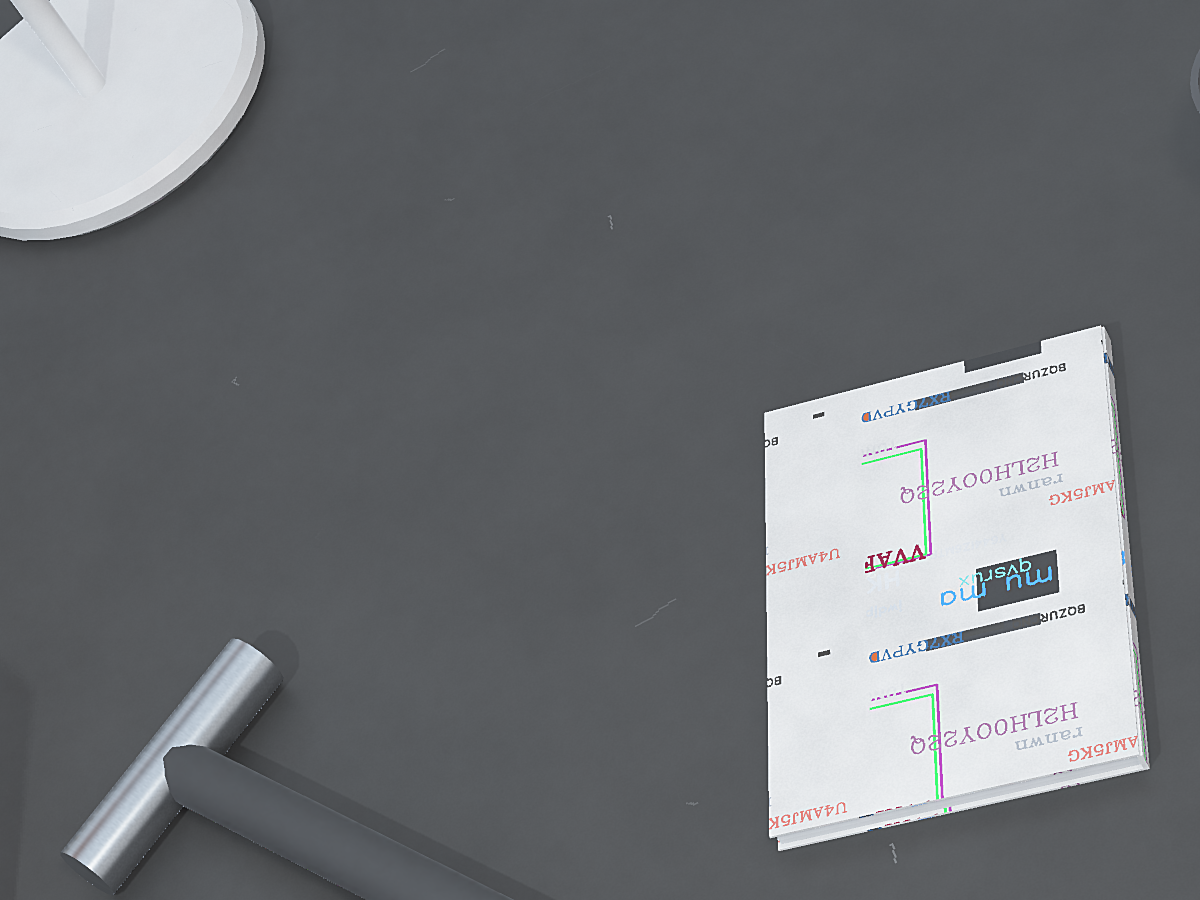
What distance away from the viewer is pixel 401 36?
178.1 centimetres

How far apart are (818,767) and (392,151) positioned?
449mm

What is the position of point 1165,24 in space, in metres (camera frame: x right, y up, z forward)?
(0.233, 0.175, 1.585)

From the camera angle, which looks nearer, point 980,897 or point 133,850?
point 980,897

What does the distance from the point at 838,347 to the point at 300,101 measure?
354 millimetres

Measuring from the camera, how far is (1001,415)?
147.3cm

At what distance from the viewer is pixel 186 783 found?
4.937ft

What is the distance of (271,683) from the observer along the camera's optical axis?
1537 mm

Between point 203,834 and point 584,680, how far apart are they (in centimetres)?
16.6

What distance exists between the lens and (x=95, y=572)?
5.370ft

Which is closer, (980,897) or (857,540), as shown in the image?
(980,897)

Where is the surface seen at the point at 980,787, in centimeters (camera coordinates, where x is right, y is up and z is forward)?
(13.5, -12.0, 136.7)

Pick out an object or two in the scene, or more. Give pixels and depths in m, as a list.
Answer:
- book [949, 592]: 1.429 m

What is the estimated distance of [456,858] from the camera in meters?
1.457

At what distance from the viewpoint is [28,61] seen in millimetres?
1854

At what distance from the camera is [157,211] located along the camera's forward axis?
1772 mm

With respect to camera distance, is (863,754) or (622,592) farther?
(622,592)

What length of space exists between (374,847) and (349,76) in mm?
466
